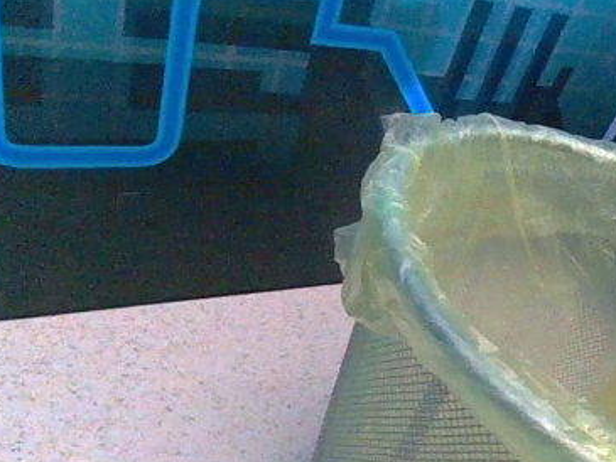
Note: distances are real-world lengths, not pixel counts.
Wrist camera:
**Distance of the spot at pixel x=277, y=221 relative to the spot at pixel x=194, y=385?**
Approx. 0.158 metres

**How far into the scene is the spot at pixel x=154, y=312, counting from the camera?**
Approx. 0.578 metres

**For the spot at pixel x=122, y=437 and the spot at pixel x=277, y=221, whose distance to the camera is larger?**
The spot at pixel x=277, y=221

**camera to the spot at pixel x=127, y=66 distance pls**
Approx. 0.449 metres

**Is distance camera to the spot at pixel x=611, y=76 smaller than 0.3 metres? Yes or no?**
No

